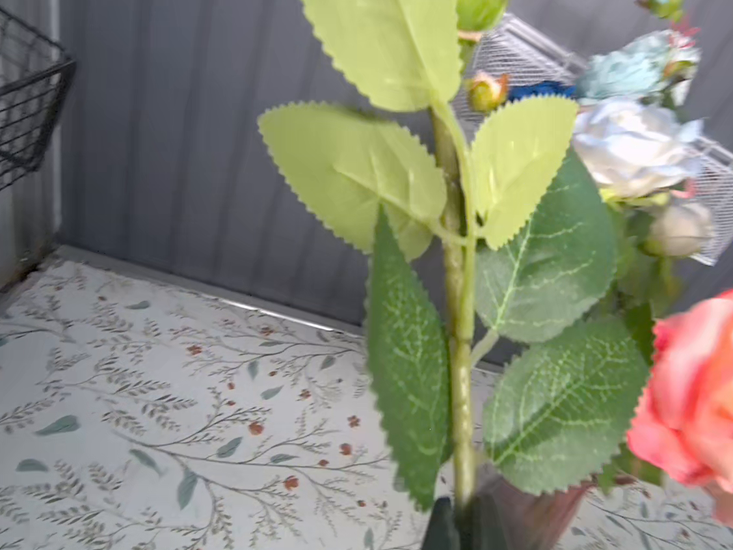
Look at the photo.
(1) Between pixel x=658, y=191 and pixel x=353, y=444, how far is it, in millimetres? Roughly is fine. Just the number.
Solution: 448
(2) Tell me how far into the scene pixel x=221, y=539 sits, measured from the camera. Measure in millimetres. Roughly is fine. Just the number.
Solution: 451
(3) What's the distance from my viewpoint to pixel x=663, y=416, in millimetres? Roughly is fine. Just the number.
Solution: 158
(4) Give me the depth of pixel x=356, y=503. Measure in millimetres. Roughly is fine. Just the number.
Solution: 509
(5) Please determine how far apart pixel x=663, y=416 and pixel x=221, y=539 are. Measure in millimetres. Roughly is fine. Just the number.
Solution: 424
(6) Pixel x=258, y=392 is how far from the camera, in millimetres? Roughly is fine. Just the number.
Solution: 580
